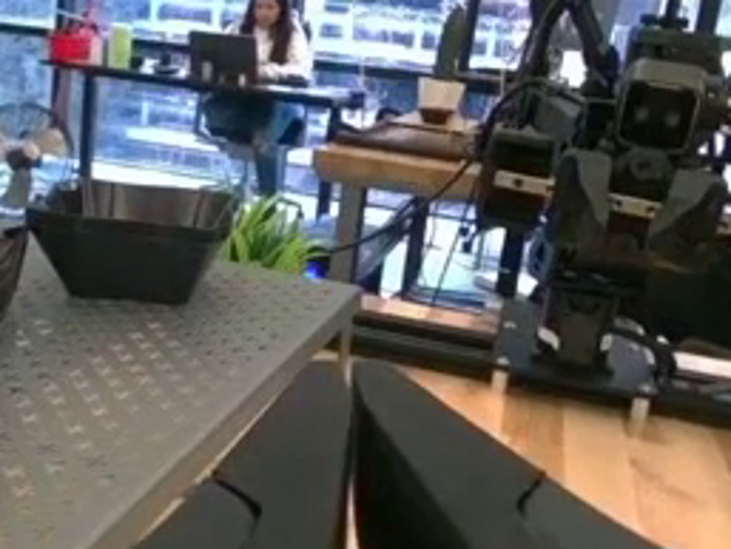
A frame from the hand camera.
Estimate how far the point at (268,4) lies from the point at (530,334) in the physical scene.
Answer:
3.33 metres
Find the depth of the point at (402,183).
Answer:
2.02 metres
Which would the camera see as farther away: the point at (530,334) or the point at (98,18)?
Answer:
The point at (98,18)
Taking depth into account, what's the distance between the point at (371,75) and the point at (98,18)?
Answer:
1.35 metres
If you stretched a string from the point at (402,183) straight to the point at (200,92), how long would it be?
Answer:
2.10 metres
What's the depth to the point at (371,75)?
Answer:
4.11 metres
